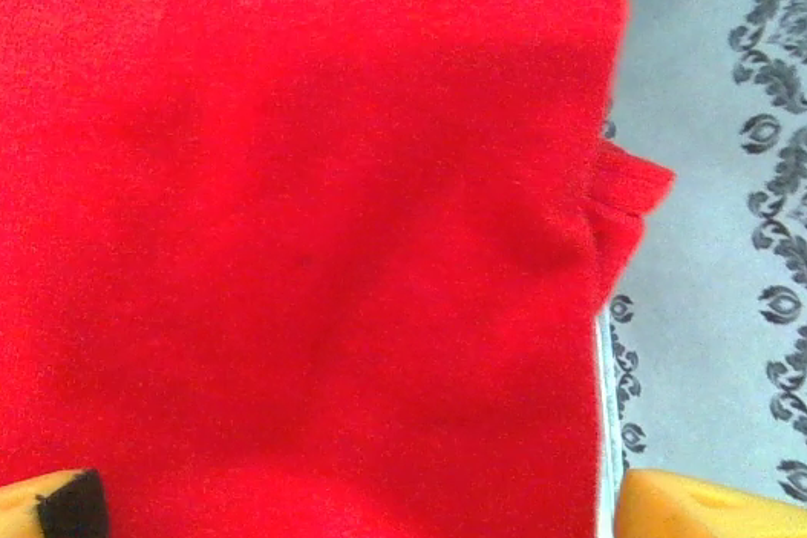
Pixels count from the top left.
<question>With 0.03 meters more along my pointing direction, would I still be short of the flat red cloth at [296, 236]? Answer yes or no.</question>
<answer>yes</answer>
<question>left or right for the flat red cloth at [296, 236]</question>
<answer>left</answer>
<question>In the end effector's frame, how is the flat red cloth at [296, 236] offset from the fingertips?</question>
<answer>left by 0.013 meters, then up by 0.024 meters, then forward by 0.049 meters</answer>
